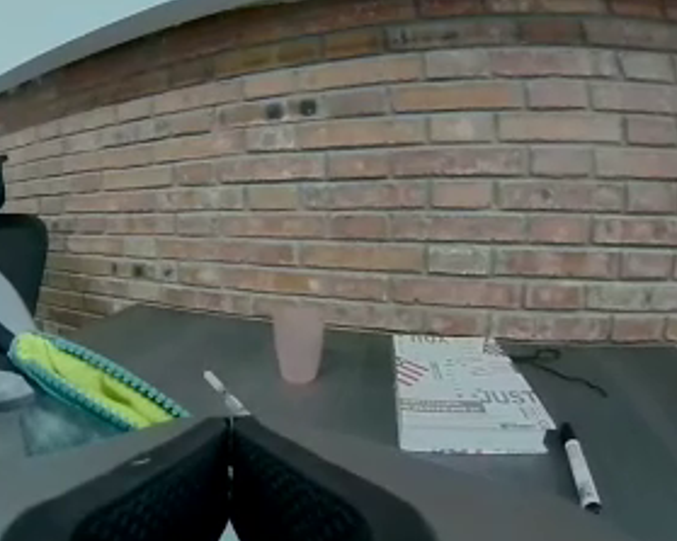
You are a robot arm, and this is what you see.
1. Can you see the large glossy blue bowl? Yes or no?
no
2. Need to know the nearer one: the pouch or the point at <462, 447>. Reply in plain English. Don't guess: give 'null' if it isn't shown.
The pouch is in front.
